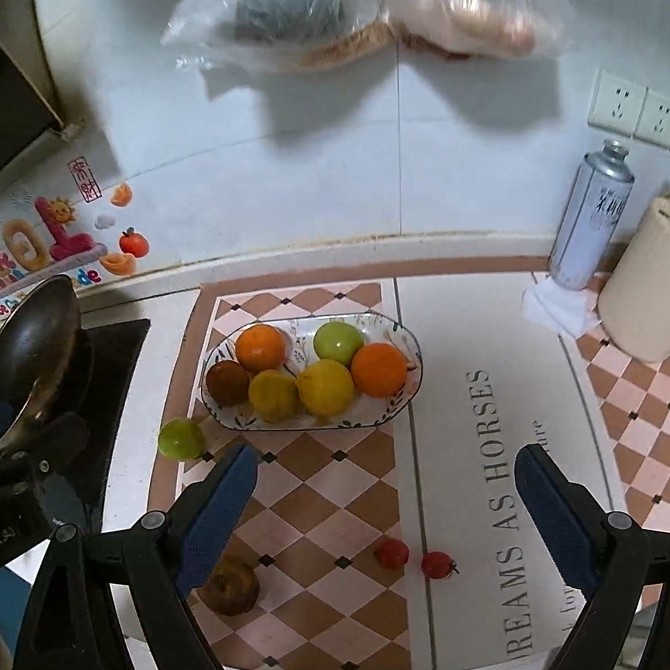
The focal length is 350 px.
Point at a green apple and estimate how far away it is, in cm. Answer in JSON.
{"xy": [337, 340], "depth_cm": 38.9}
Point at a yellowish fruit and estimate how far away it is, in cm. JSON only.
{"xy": [325, 384], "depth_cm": 34.8}
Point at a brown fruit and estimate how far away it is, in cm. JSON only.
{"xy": [227, 378], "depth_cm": 36.2}
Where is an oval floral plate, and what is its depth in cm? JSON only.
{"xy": [366, 412], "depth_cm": 38.3}
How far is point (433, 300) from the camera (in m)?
0.489
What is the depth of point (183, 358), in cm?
45.0
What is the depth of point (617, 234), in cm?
49.4
